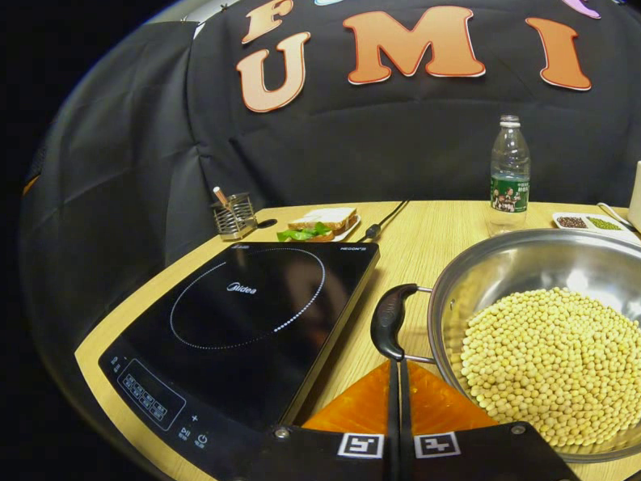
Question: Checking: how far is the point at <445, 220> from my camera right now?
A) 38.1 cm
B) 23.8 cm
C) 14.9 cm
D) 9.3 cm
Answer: A

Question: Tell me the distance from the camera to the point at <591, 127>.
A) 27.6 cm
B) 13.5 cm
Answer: A

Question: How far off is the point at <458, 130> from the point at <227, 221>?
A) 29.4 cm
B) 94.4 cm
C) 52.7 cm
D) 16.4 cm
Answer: C

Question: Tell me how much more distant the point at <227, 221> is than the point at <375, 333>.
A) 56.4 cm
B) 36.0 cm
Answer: B

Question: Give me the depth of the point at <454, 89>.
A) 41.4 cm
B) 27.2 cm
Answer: A

